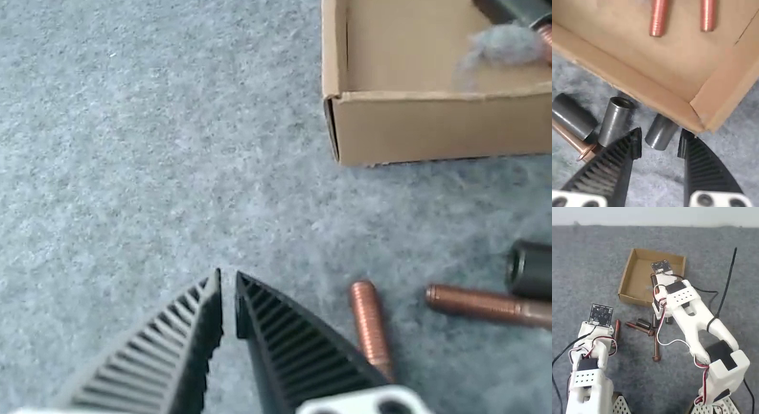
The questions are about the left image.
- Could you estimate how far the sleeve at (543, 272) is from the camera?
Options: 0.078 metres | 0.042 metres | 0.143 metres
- 0.143 metres
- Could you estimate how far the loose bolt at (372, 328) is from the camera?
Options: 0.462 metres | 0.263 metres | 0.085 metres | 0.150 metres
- 0.150 metres
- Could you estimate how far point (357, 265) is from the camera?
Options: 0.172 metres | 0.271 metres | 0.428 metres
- 0.172 metres
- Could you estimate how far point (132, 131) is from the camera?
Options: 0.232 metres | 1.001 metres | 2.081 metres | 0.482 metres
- 0.232 metres
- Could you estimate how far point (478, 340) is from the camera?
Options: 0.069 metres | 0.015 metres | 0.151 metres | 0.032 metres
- 0.151 metres
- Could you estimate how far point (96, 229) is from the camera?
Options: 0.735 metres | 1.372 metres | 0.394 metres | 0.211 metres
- 0.211 metres
